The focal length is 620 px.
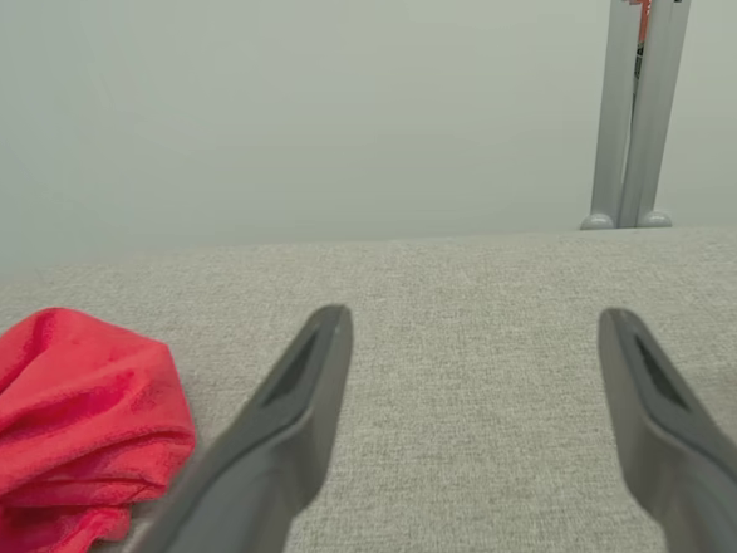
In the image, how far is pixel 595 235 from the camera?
1.242 ft

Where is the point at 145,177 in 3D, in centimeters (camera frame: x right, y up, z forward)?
(-24.0, 10.7, 70.8)

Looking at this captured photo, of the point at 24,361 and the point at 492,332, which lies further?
the point at 492,332

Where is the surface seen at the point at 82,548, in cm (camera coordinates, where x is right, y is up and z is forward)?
(-8.9, -8.5, 20.1)

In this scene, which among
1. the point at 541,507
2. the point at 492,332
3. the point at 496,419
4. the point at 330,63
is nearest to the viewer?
the point at 541,507

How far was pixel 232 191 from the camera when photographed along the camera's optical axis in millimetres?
707

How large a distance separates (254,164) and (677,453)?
2.132 ft

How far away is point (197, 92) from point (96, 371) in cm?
48.0

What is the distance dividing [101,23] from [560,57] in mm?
446

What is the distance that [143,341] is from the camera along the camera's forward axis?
264 mm

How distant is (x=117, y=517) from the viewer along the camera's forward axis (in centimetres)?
21.0

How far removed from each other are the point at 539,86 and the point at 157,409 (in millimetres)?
519

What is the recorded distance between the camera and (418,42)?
0.603 m

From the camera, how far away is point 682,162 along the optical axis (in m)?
0.639

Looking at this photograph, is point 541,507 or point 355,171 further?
point 355,171

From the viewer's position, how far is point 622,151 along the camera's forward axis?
0.639m

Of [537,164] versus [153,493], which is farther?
[537,164]

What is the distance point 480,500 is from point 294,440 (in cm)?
14.6

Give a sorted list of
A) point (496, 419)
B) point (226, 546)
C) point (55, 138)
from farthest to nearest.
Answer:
point (55, 138)
point (496, 419)
point (226, 546)

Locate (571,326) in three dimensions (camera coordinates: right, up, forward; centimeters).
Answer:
(9.7, -2.4, 28.5)

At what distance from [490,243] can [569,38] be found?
322 millimetres

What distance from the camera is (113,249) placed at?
75.9 centimetres

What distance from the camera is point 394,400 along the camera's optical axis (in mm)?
253
